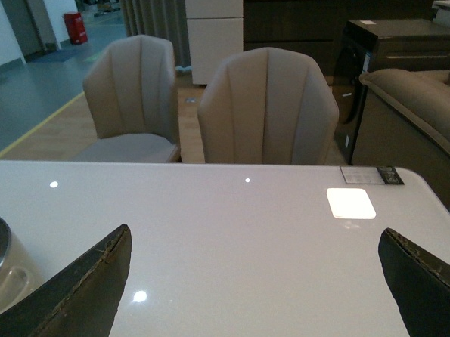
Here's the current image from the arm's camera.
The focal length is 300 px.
1. how far to strafe and how far to raise or lower to aim at the pot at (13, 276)
Options: 27cm left; 23cm down | 27cm right; 23cm down | 27cm left; 23cm up | 27cm right; 23cm up
27cm left; 23cm down
2. Measured only along the gripper's pointing direction, how far away from the fingertips is the pot?
Options: 18cm | 5cm | 10cm
18cm
